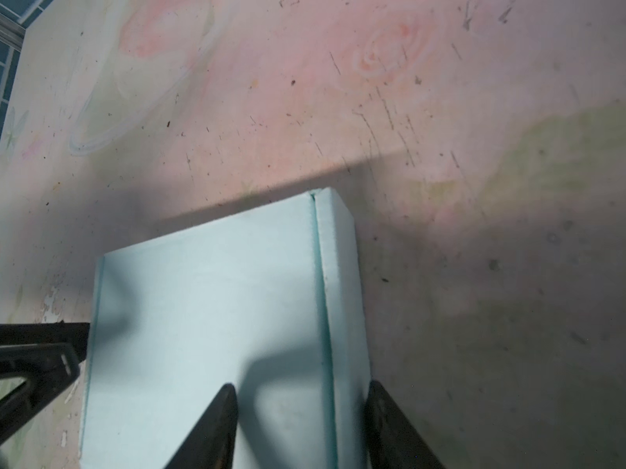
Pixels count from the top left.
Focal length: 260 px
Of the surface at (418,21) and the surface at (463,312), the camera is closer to the surface at (463,312).
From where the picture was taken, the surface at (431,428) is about ten centimetres away.
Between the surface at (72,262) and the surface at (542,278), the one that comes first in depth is the surface at (542,278).
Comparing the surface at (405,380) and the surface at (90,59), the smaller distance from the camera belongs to the surface at (405,380).
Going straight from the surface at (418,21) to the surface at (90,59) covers forty centimetres.
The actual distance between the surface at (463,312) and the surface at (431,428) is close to four centimetres.
